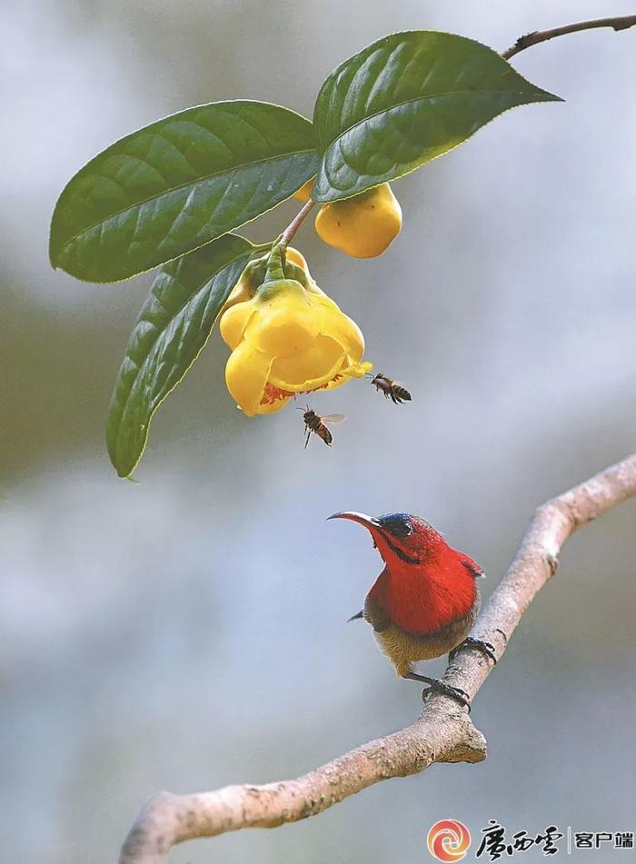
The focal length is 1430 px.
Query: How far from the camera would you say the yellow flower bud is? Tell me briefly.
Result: 17.9 in.
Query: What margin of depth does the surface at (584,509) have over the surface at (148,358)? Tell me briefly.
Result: Close to 7.8 in.
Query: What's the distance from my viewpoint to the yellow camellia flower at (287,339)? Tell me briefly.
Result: Approximately 17.0 in.
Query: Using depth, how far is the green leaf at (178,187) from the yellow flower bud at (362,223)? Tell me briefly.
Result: About 2.3 in apart.
